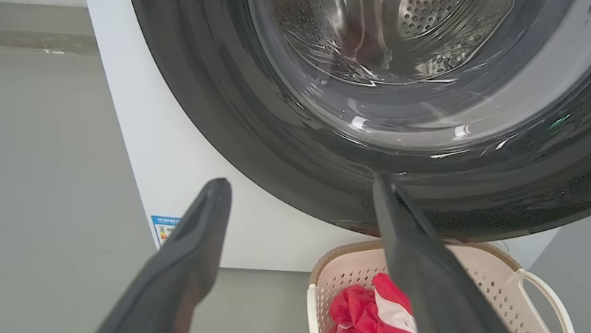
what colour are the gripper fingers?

The gripper fingers are dark grey.

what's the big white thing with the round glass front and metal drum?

It's a front-loading washing machine.

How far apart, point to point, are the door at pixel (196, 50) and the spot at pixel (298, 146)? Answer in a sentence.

That's roughly 133 mm.

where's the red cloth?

in the basket

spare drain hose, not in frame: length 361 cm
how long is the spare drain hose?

The spare drain hose is 361 cm long.

